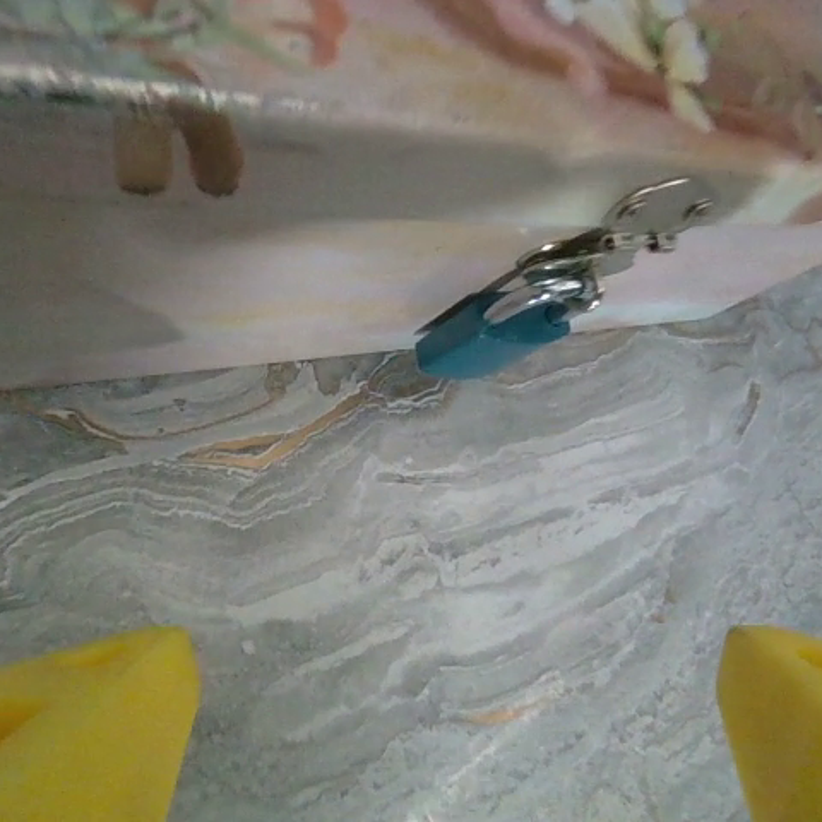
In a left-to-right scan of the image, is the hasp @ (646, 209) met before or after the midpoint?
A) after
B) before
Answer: A
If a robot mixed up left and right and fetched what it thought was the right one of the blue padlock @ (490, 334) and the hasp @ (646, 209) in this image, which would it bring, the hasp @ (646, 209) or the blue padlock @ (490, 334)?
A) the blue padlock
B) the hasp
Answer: A
